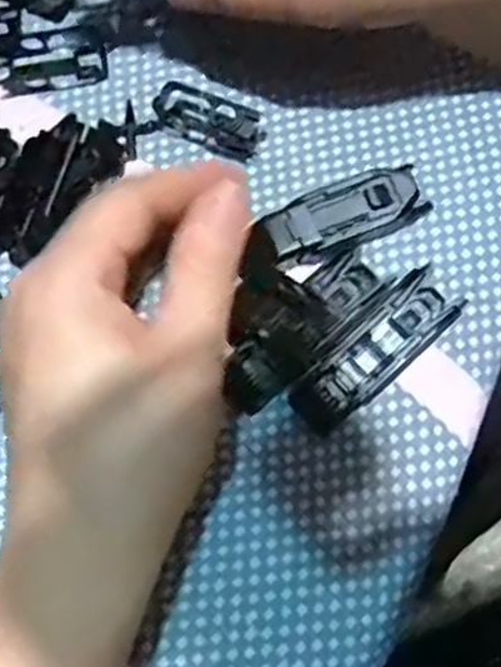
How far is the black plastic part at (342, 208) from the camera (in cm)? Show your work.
Edge pixels: (261, 248), (418, 185)
Physical span ≈ 6.0 cm
Span in pixels = √((418 − 261)² + (248 − 185)²) = 169 px
Focal length ≈ 750 px
Distance from the camera = focal length × physical span / span in pixels = 750 × 6.0 / 169 = 26.6 cm
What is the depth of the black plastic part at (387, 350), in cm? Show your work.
Edge pixels: (298, 416), (434, 288)
Physical span ≈ 6.3 cm
Span in pixels = √((434 − 298)² + (416 − 288)²) = 187 px
Distance from the camera = focal length × physical span / span in pixels = 750 × 6.3 / 187 = 25.3 cm
